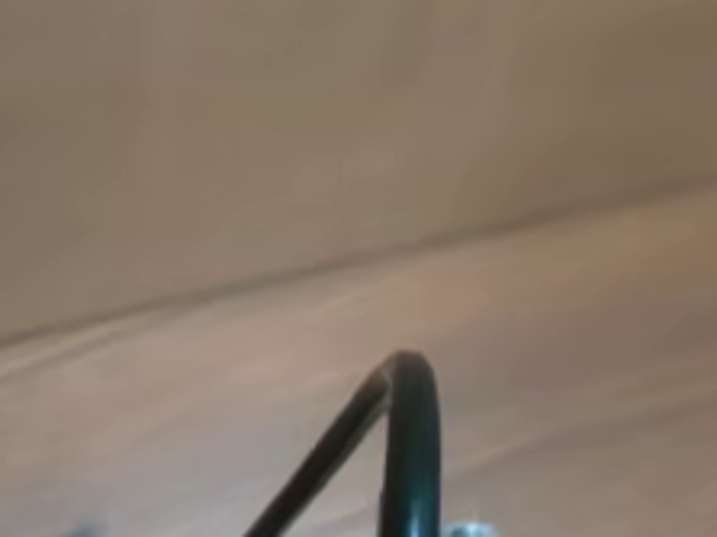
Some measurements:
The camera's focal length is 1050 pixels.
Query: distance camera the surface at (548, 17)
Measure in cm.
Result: Estimated at 58.0 cm.
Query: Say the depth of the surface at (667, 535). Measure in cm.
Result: Its depth is about 63.8 cm.
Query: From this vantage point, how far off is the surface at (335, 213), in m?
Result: I'd estimate 0.657 m.
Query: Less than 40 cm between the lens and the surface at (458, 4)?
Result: No.
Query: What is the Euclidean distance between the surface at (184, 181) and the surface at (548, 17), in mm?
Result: Estimated: 222 mm.
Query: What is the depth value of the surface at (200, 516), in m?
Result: The camera is 0.593 m from the surface at (200, 516).
